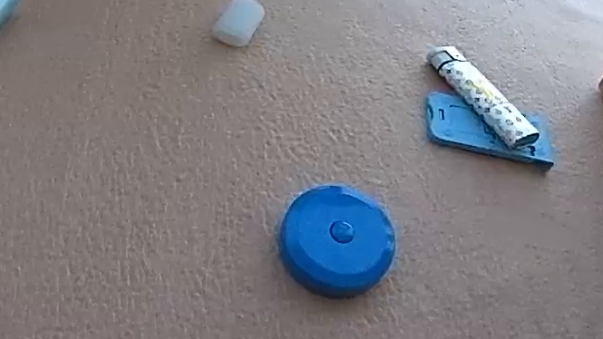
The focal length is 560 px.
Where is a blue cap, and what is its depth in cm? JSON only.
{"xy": [339, 243], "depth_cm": 23.4}
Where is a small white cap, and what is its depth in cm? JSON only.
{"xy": [243, 14], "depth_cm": 29.3}
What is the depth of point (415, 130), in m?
0.300
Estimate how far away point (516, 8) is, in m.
0.403
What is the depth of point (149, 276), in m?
0.216
